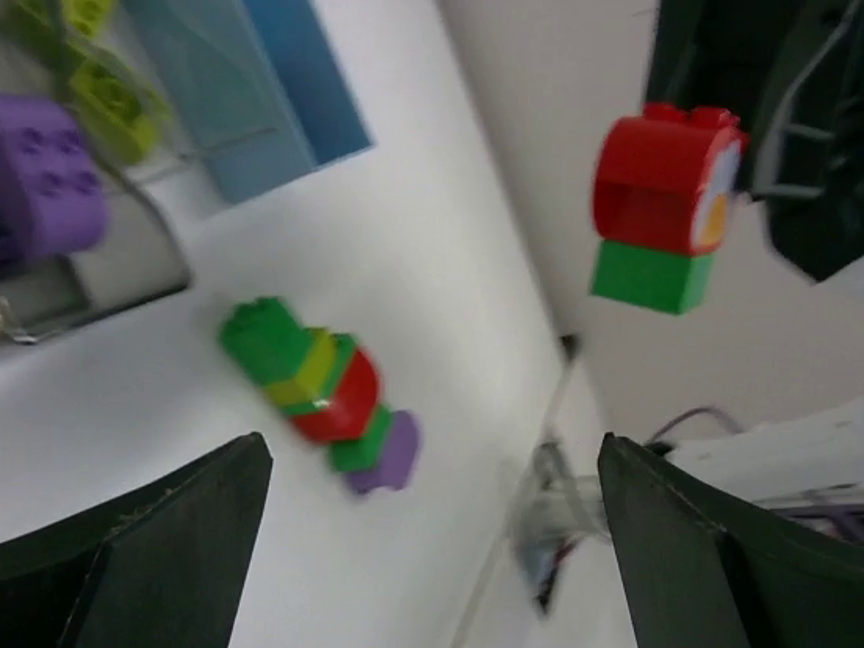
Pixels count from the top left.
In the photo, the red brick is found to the right of the gripper.
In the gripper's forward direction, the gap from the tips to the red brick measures seven centimetres.
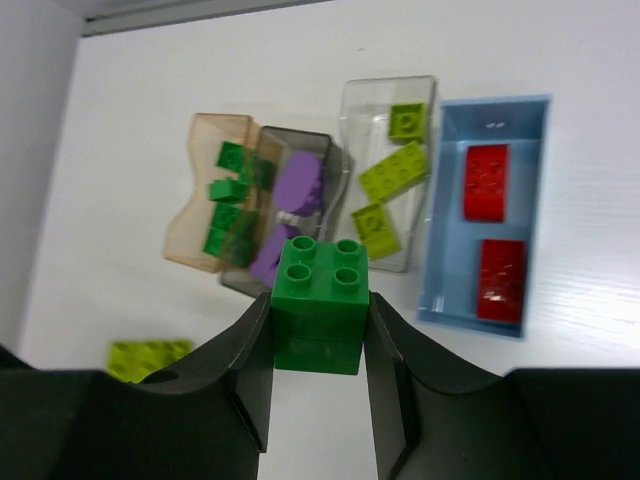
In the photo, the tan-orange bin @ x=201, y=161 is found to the left of the gripper.
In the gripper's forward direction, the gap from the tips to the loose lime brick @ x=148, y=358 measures two centimetres.
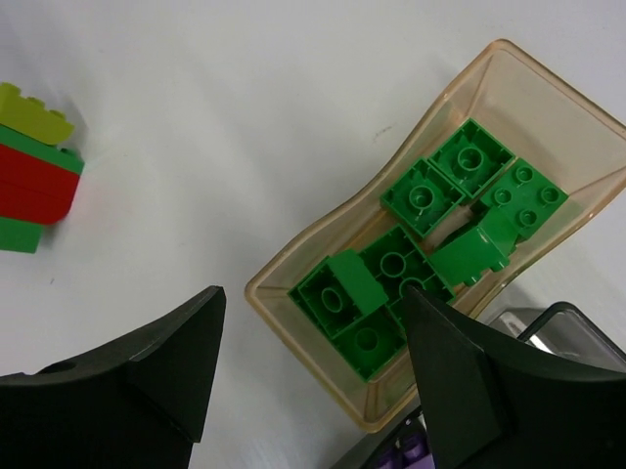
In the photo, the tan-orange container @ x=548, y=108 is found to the right of the gripper.
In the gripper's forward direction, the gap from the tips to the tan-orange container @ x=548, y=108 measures eight centimetres.
